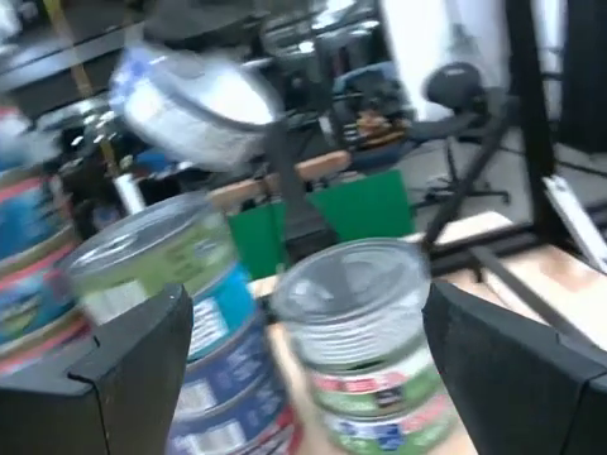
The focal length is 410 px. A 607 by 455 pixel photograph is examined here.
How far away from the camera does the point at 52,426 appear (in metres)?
0.047

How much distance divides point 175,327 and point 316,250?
543 millimetres

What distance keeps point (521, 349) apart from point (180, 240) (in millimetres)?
164

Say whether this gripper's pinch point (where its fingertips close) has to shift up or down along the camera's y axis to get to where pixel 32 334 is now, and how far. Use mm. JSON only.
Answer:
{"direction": "down", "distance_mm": 41}

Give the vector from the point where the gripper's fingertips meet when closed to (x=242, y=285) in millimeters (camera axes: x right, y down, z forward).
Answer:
(-36, 12, 122)

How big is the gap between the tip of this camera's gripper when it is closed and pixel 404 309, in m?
0.119

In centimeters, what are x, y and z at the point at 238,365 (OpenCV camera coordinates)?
(-3.7, 7.8, 22.7)

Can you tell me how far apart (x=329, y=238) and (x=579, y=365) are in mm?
563

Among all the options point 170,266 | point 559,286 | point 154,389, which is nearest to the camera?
point 154,389

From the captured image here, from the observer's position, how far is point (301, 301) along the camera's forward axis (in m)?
0.238

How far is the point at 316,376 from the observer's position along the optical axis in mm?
235

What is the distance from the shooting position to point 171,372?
86 millimetres

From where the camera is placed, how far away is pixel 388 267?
24.0cm

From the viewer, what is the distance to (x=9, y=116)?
0.213 m

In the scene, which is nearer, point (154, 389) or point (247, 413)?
point (154, 389)

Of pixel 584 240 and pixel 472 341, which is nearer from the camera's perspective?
pixel 472 341

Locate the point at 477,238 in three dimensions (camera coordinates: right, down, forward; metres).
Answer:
(0.311, 0.020, 0.765)

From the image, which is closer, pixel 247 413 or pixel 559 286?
pixel 247 413

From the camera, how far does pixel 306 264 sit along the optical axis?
27.5cm

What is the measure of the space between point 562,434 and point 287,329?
0.179m

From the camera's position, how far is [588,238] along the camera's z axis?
66.8 centimetres

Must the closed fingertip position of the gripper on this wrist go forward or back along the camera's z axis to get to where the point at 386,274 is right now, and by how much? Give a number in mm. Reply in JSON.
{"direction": "forward", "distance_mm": 122}

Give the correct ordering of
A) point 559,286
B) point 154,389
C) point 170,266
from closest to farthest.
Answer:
point 154,389 → point 170,266 → point 559,286

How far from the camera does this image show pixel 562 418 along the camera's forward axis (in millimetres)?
65

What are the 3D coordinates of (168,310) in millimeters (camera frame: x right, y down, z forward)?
(-28, 17, 84)

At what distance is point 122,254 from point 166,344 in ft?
0.428

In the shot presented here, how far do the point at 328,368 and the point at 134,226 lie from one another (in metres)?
0.130
